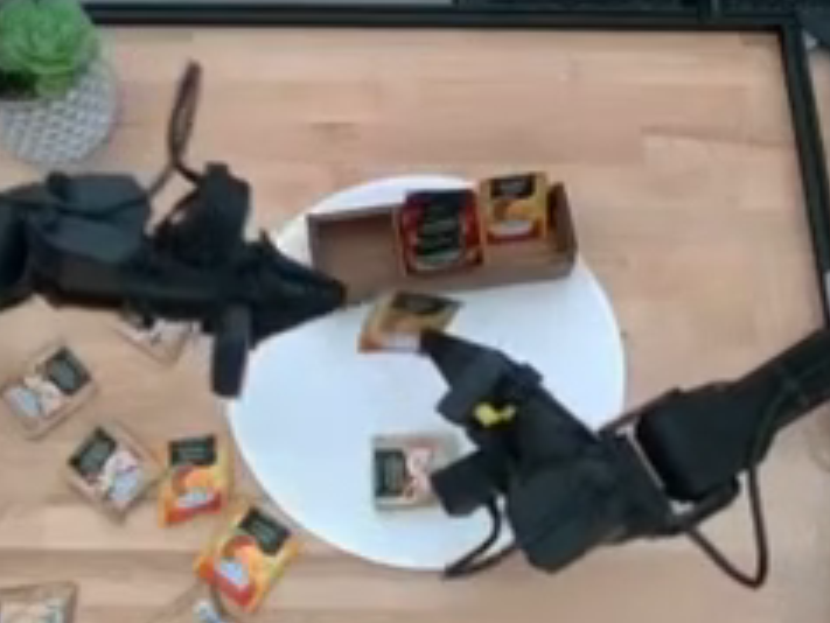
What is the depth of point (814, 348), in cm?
69.1
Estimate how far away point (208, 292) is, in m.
0.762
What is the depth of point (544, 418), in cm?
78.6
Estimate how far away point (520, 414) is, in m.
0.789
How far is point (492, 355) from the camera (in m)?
0.743
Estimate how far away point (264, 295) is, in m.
0.751
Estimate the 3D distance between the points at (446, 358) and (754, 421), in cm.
22.4
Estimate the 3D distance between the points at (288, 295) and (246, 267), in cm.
4.5
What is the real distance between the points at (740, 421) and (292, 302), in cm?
30.7
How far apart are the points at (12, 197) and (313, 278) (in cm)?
21.6
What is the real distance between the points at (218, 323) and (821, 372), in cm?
37.7
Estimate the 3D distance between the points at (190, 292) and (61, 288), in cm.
8.6
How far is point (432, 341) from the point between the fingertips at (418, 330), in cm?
2.0
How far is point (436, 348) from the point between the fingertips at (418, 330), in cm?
2.6
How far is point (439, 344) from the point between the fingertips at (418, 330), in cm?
2.6
